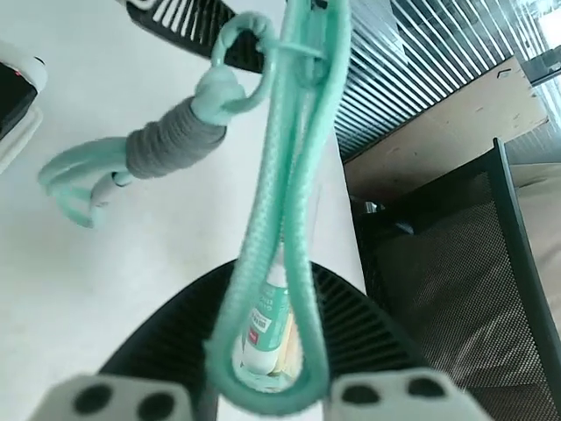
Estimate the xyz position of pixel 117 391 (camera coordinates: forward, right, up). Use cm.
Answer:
(7.8, -3.1, -3.6)

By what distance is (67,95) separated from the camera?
361 millimetres

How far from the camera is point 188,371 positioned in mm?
88

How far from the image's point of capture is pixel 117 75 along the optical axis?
0.413 metres

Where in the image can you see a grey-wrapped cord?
[167,139]

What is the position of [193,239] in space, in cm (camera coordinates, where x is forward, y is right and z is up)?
(42.8, -9.0, -3.6)

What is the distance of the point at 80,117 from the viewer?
0.364 m

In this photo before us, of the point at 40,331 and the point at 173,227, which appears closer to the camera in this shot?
the point at 40,331

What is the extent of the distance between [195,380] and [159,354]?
0.035 feet

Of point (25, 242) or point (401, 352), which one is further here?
point (25, 242)

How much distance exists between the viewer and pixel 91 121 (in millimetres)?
374

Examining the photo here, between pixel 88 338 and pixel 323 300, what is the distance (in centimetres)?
26.9

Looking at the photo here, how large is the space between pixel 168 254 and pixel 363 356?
330mm

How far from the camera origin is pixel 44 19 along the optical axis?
0.367 m

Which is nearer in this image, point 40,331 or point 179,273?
point 40,331

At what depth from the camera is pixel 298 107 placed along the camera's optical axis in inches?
4.47

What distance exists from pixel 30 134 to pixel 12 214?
0.066 metres

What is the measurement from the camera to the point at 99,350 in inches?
12.40
